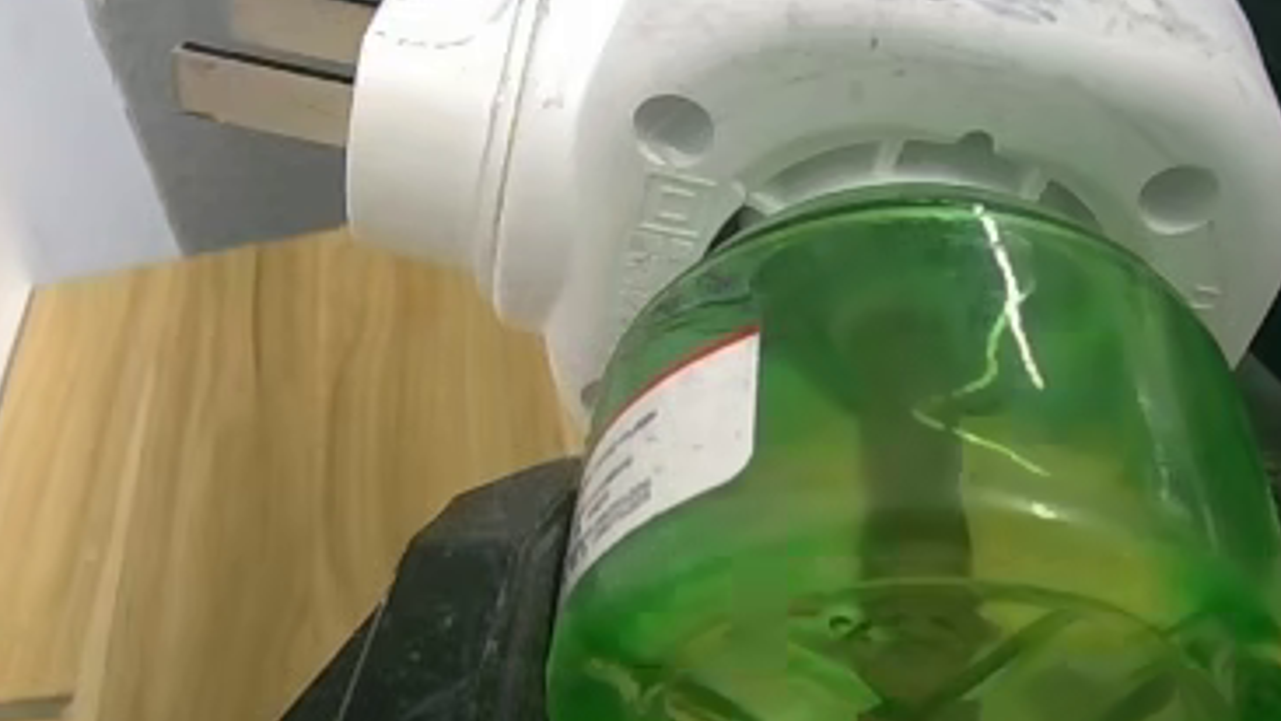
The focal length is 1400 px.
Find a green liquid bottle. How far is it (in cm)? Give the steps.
Position in the image: (932, 659)
Opposite edges: (552, 672), (1266, 482)
Apparent size = √((1266 − 552)² + (672 − 482)²) = 739 px
Real size ≈ 3.8 cm
Depth = focal length × real size / apparent size = 1400 × 3.8 / 739 = 7.2 cm
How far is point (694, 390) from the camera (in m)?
0.07
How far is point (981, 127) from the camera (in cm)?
8.6
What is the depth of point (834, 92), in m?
0.09
